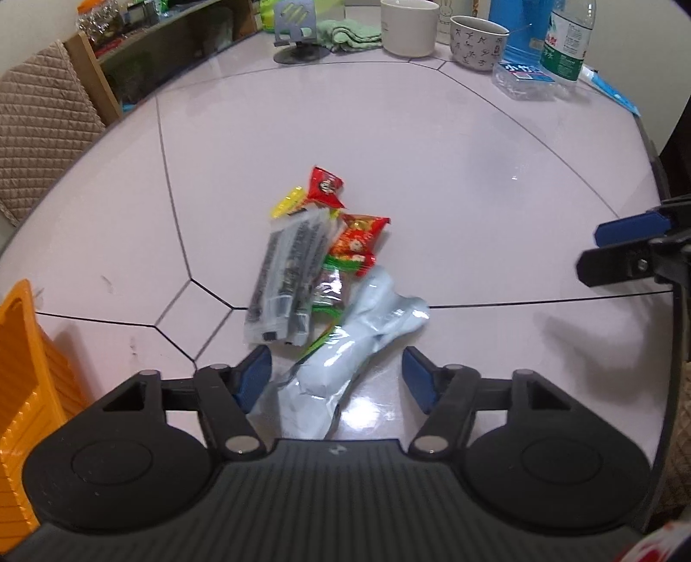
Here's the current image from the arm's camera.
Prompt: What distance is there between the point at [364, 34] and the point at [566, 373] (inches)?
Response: 19.7

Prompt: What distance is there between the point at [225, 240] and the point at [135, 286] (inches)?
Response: 3.3

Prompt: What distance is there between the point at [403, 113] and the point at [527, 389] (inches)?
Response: 12.0

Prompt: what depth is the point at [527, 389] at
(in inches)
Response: 3.1

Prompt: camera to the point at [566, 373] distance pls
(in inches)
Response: 6.5

